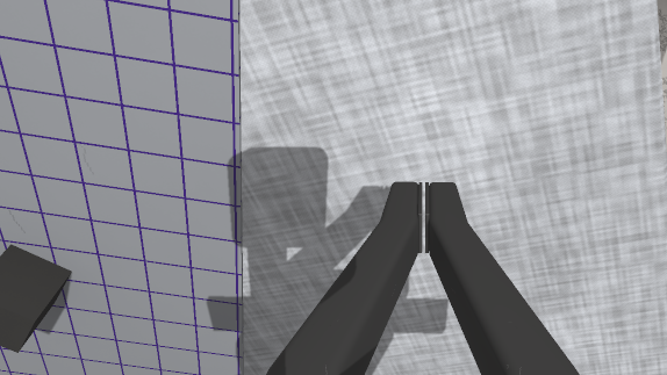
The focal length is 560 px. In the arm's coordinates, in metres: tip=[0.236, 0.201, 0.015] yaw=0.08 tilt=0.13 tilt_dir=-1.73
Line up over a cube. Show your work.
Cube: pixel (12, 298)
Where the gripper would land: (429, 102)
Offset right in the picture ≈ -0.162 m
Offset up in the picture ≈ -0.080 m
Picture right, in the arm's axes = (cos(yaw), sin(yaw)) = (cos(0.08), sin(0.08)) = (0.997, 0.080)
Picture up, in the arm's axes = (-sin(yaw), cos(yaw)) = (-0.080, 0.997)
Move = offset right · picture right + offset up · picture up = -0.162 · (0.997, 0.080) + (-0.080) · (-0.080, 0.997) = (-0.155, -0.093) m
Goal = tip + move = (0.236, 0.201) + (-0.155, -0.093) = (0.081, 0.108) m
Distance to move = √((-0.155)² + (-0.093)²) = 0.181 m
Lined up before the move (within 0.02 m)? 0.181 ≥ 0.02, so no
